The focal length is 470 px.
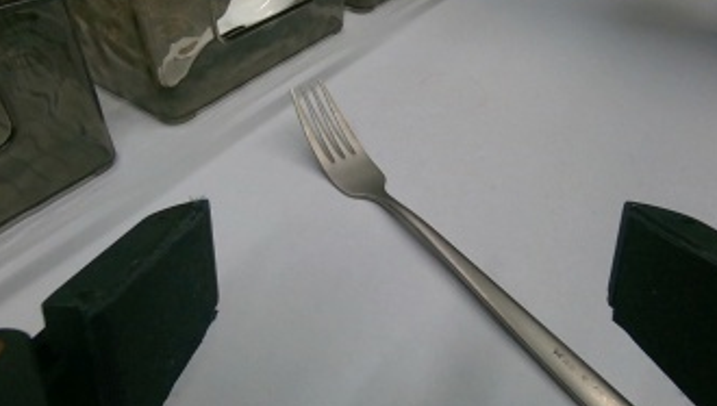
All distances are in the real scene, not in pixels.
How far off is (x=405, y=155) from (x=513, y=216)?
0.196ft

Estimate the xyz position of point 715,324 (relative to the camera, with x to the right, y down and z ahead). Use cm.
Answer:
(5.2, 1.8, 6.7)

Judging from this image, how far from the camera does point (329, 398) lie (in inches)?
5.73

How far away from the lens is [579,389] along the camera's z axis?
0.150 meters

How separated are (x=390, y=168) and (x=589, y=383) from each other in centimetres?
12.0

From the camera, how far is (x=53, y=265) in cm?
17.4

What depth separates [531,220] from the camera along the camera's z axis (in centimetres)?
20.4

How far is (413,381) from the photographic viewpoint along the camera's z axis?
0.151 m

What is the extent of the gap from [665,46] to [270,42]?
0.946 ft

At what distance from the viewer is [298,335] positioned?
16.0 cm

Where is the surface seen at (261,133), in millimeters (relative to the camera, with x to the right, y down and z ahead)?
(-48, -35, 236)

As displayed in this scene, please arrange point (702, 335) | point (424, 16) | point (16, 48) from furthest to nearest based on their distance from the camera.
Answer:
point (424, 16)
point (16, 48)
point (702, 335)

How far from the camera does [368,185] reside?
0.210 m

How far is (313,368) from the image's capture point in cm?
15.2

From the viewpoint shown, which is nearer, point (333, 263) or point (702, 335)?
point (702, 335)

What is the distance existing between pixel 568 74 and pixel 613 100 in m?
0.034

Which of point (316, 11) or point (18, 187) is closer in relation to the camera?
point (18, 187)

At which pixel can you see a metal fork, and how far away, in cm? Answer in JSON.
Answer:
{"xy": [433, 248], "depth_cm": 18.6}
